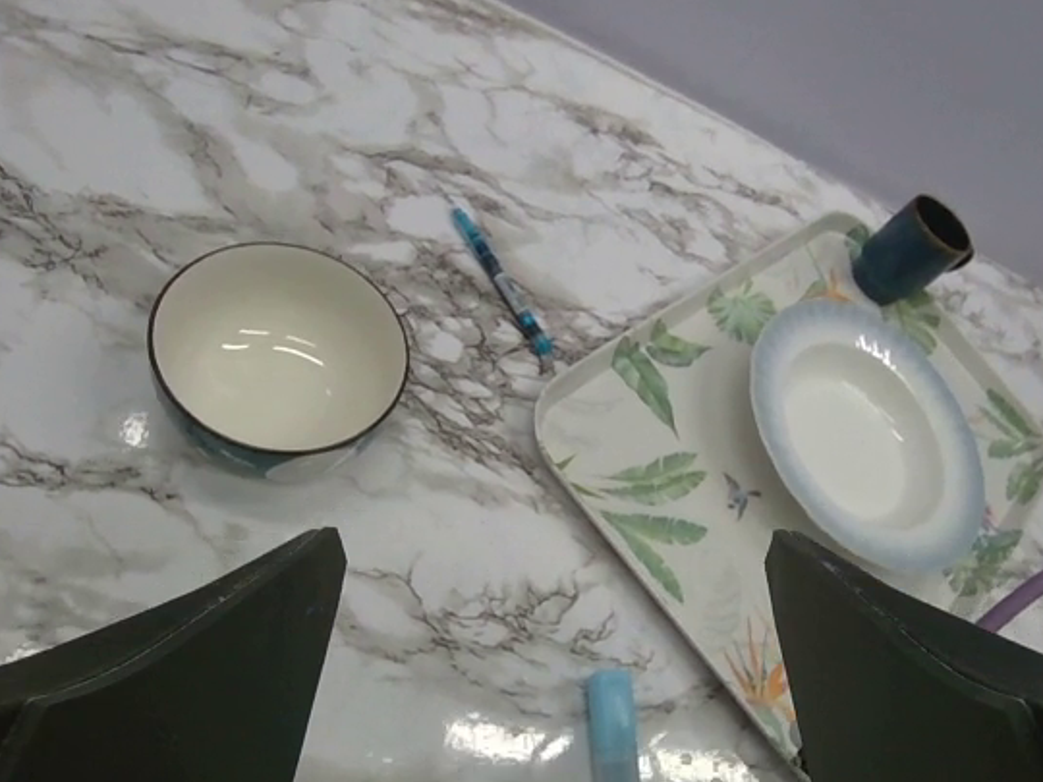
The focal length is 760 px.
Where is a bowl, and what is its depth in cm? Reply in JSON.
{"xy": [279, 350], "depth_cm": 37.7}
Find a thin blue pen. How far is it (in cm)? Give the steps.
Location: (510, 292)
Edge pixels: (457, 207), (552, 359)
Apparent span = √((552 - 457)² + (359 - 207)²) = 179 px
Physical span ≈ 12.3 cm
Distance = focal length × physical span / apparent span = 760 × 12.3 / 179 = 52.2 cm
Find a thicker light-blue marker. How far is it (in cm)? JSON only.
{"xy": [609, 690], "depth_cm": 39.2}
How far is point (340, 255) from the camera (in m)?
0.45
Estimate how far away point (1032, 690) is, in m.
0.07
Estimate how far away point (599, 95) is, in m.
0.63
